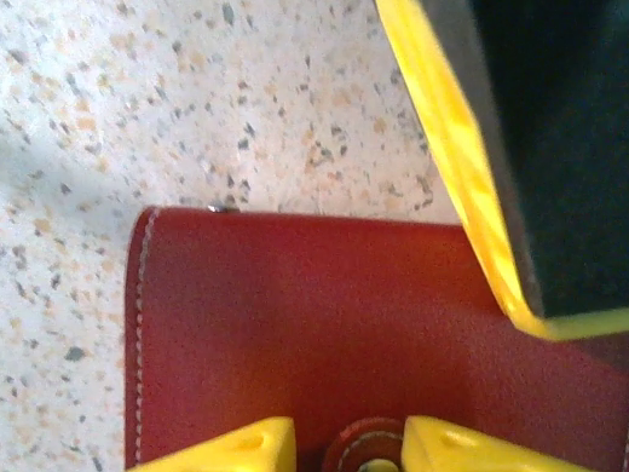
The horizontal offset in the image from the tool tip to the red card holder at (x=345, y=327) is 1mm to the left.
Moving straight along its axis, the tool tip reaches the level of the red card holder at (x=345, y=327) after 13mm.
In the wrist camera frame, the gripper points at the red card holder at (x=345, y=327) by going up.
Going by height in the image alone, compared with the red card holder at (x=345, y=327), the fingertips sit lower.
